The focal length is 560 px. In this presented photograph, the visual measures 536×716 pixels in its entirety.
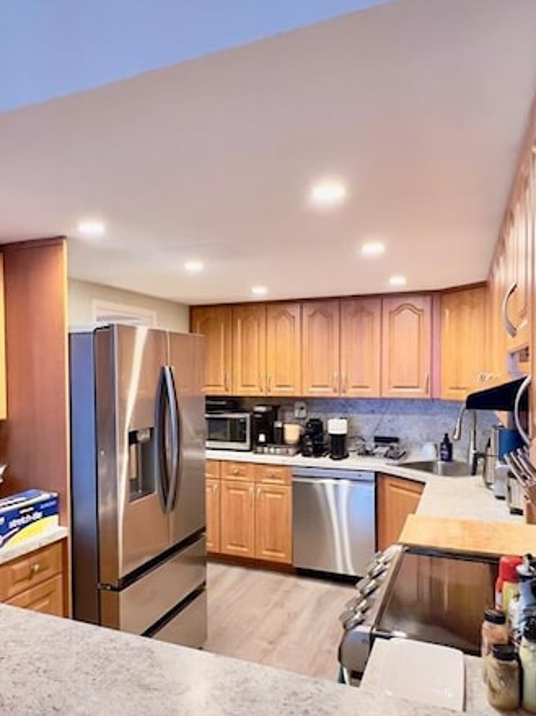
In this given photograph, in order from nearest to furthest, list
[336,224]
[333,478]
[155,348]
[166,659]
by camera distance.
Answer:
1. [166,659]
2. [336,224]
3. [155,348]
4. [333,478]

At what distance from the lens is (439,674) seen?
134 cm

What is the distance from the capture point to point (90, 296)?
3677 millimetres

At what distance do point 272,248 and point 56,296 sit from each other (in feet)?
3.51

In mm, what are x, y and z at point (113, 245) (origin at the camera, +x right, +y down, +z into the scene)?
(-748, -525, 2610)

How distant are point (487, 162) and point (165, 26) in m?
1.05

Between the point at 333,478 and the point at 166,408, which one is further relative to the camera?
the point at 333,478

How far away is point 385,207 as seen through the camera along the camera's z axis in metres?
2.17

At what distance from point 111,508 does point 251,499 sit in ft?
7.25

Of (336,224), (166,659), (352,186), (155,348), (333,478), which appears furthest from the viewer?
(333,478)

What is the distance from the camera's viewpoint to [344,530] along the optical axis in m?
4.23

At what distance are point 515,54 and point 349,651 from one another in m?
1.44

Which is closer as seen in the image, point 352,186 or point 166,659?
point 166,659

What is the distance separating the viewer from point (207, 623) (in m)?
3.46

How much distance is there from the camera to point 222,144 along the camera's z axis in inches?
59.3

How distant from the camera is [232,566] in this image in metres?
4.63

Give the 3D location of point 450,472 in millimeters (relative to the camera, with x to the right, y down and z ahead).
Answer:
(1344, 884, 4413)

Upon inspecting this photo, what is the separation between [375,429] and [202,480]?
82.9 inches

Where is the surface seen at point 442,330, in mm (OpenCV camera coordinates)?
(1276, -188, 4452)

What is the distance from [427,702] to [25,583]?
1.65m

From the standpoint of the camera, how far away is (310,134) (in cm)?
147

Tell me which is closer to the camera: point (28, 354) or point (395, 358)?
point (28, 354)

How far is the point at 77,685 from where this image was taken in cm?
99
